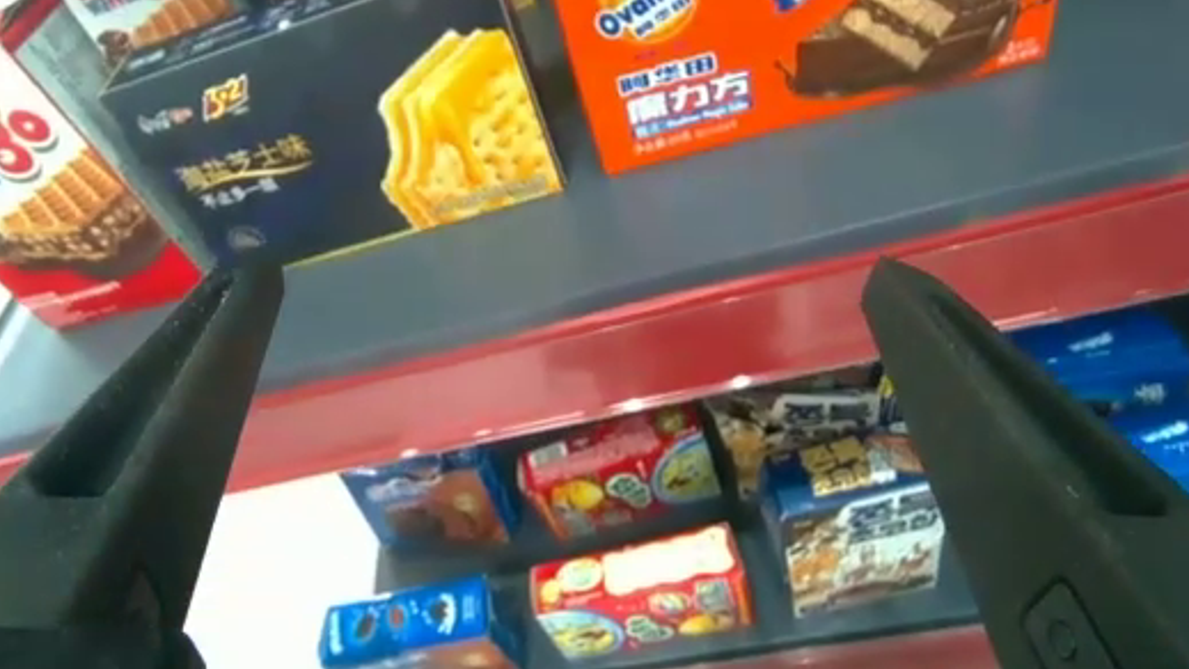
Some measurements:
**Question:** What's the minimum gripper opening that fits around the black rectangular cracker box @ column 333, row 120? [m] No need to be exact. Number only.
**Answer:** 0.11

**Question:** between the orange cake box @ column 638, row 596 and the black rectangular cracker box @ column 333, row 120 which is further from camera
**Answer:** orange cake box

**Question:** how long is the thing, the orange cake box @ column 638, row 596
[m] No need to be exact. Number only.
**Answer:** 0.15

